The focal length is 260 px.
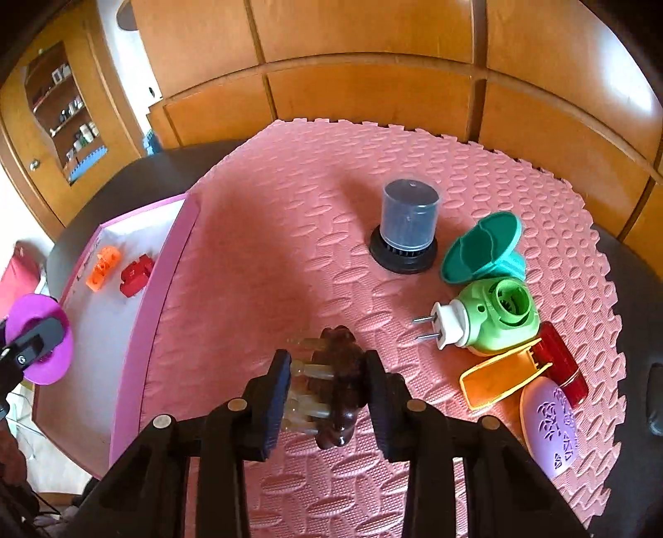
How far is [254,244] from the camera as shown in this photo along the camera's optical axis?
0.228 m

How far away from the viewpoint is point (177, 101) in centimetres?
45.3

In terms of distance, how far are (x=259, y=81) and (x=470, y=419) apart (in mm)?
588

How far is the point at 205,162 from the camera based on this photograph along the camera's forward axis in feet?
1.434

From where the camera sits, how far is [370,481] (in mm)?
116

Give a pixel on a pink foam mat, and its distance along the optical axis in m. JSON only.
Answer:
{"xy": [290, 232], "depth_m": 0.231}

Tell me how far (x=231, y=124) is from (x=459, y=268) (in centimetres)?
58.0

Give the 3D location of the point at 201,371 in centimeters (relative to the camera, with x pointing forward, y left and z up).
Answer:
(16.4, 9.1, -6.0)

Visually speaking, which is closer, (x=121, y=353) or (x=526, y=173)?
(x=121, y=353)

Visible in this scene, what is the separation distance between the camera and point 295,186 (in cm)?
27.3

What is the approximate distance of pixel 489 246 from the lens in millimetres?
143

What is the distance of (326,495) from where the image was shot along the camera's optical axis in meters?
0.113

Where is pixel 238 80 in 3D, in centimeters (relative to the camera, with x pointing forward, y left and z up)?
(37.3, 17.9, 43.0)

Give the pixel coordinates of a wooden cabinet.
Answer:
(54,120)

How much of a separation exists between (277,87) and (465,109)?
0.336m

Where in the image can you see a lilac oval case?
(549, 422)

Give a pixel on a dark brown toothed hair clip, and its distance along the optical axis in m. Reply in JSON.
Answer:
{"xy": [338, 381], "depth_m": 0.108}

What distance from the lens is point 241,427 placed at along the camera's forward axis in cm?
7.1

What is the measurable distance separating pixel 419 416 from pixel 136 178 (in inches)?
31.92

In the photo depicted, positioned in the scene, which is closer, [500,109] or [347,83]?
[500,109]

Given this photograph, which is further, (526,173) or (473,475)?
(526,173)
